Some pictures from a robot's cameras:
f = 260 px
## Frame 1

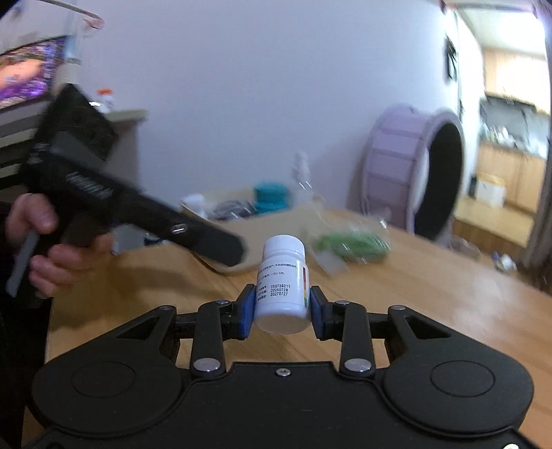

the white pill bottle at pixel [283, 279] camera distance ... 13.5 cm
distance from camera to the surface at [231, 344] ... 21.0 cm
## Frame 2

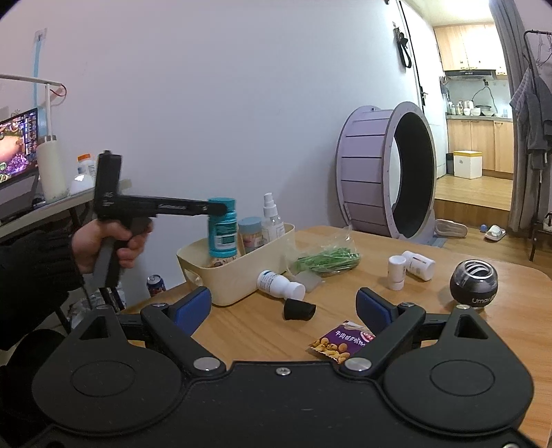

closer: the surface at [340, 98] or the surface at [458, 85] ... the surface at [340, 98]
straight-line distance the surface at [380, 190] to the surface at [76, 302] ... 133.0 cm
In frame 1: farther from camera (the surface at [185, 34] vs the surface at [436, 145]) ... the surface at [436, 145]
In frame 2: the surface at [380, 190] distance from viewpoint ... 109.5 cm
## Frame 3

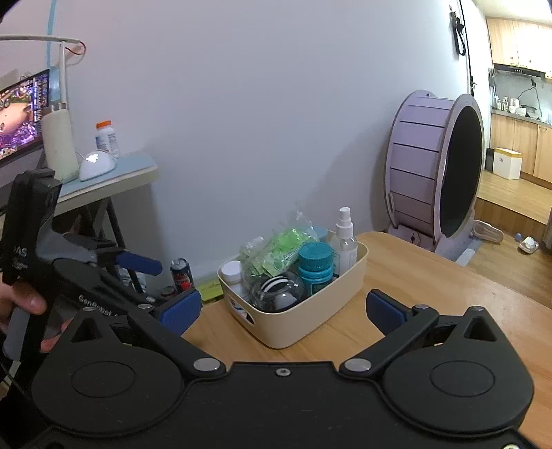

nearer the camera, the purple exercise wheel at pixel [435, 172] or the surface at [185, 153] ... the surface at [185, 153]
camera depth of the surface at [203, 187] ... 82.2 cm
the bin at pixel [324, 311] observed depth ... 31.6 cm
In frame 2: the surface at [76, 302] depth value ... 68.6 cm
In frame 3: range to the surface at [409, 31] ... 105.0 cm
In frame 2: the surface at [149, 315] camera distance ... 8.3 cm
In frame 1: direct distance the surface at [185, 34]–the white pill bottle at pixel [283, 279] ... 92.1 cm
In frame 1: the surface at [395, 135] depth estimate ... 106.2 cm
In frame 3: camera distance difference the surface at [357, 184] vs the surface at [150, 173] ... 91.5 cm
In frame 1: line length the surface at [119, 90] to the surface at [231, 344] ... 82.3 cm
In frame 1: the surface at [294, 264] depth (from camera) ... 14.6 cm
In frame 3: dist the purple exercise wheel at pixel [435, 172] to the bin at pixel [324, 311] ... 87.9 cm
